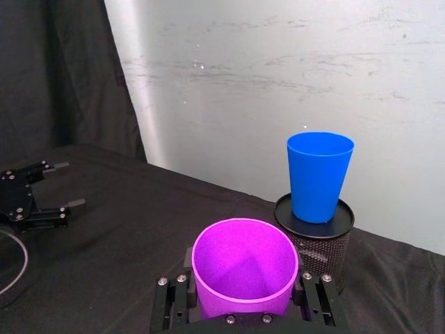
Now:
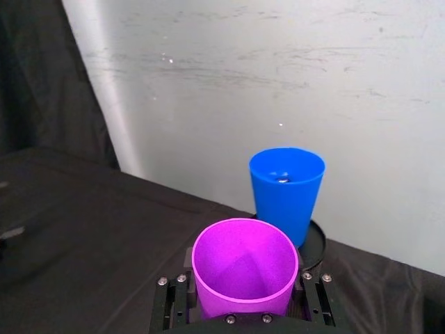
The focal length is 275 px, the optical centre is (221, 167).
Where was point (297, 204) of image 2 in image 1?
[329, 176]
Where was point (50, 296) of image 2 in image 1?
[101, 264]
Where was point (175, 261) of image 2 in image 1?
hidden
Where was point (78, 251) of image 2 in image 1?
[123, 230]
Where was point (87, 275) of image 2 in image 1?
[132, 249]
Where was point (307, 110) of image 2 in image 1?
[331, 112]
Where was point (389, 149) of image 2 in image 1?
[412, 151]
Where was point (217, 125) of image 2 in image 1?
[244, 127]
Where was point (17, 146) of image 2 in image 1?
[60, 143]
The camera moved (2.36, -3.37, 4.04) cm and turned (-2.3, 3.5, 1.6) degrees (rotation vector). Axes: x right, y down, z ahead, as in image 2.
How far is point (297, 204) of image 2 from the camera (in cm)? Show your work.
Match in image 1: (329, 176)
Lens distortion: small
With the camera's turn undone = (329, 176) rotated by (2.3, -3.5, -1.6) degrees = (310, 162)
Parallax in y = 162 - 204 = -42 px
Pixels from centre = 162 - 167 = -5 px
Depth = (focal length × move down - pixels from centre × move ahead) / parallax = (275 × (-3.37) - (-5) × 4.04) / (-42) = (-926.75 - (-20.2)) / (-42) = -906.55 / (-42) = 21.6 cm
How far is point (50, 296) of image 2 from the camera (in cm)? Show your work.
Match in image 1: (101, 264)
Lens distortion: small
With the camera's turn undone = (101, 264) rotated by (2.3, -3.5, -1.6) degrees = (85, 258)
Parallax in y = 258 - 296 = -38 px
Pixels from centre = 258 - 167 = 91 px
Depth = (focal length × move down - pixels from centre × move ahead) / parallax = (275 × (-3.37) - 91 × 4.04) / (-38) = (-926.75 - 367.64) / (-38) = -1294.39 / (-38) = 34.1 cm
